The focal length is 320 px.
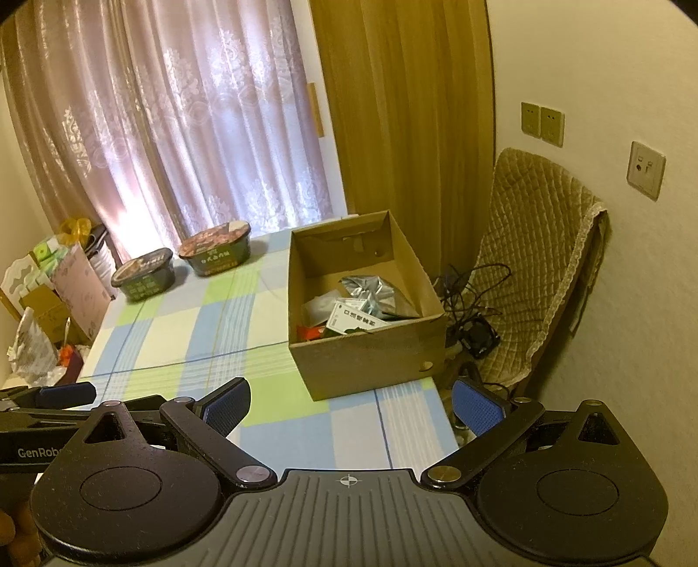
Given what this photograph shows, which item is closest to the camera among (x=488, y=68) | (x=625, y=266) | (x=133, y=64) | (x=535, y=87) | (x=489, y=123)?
(x=625, y=266)

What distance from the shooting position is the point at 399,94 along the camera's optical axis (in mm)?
757

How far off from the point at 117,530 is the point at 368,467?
16.43 inches

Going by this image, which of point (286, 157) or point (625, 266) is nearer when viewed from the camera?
point (625, 266)

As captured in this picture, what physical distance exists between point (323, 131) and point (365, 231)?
2.159 ft

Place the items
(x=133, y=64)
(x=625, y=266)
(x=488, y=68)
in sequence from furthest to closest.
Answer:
(x=133, y=64), (x=488, y=68), (x=625, y=266)

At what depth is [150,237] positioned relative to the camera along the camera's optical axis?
1.64 m

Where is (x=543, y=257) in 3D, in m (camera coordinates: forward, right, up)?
(0.706, 0.484, 0.111)

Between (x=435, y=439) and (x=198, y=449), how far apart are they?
0.42m

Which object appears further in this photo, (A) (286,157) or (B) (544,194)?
(A) (286,157)

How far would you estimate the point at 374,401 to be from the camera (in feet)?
1.58

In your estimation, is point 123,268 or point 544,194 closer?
point 544,194

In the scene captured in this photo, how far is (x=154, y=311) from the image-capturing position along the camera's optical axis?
756mm

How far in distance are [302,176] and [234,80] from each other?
2.183 feet

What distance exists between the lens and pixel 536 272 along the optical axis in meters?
0.74

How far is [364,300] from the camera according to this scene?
580 millimetres

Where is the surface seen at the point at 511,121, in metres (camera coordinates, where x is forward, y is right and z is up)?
(0.757, 0.470, 0.526)

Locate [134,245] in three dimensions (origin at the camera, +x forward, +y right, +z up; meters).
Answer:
(1.651, -1.313, 0.344)

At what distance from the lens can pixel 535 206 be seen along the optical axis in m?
0.70

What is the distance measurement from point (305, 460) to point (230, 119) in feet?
5.34

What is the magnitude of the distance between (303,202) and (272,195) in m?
0.18

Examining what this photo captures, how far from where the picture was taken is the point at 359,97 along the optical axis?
752 mm

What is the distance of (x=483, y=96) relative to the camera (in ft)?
2.55
